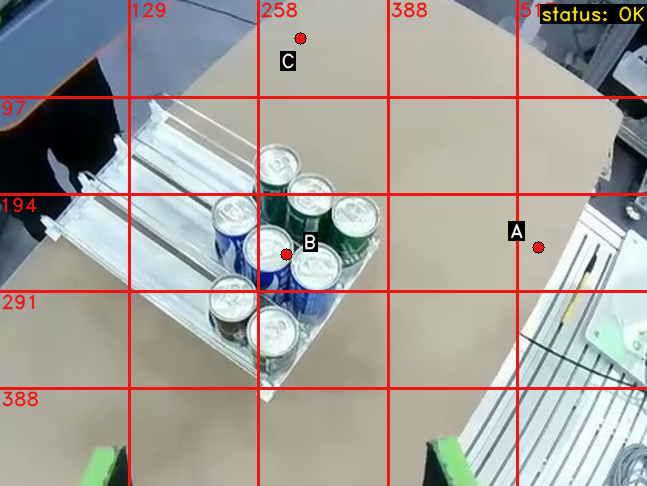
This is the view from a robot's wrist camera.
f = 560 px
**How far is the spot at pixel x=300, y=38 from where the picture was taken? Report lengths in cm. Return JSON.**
{"estimate_cm": 86.7}

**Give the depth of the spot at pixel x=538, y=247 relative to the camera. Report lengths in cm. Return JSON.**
{"estimate_cm": 75.6}

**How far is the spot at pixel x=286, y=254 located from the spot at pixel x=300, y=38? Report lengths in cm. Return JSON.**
{"estimate_cm": 46.3}

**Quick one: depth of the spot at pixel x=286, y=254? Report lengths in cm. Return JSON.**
{"estimate_cm": 56.2}

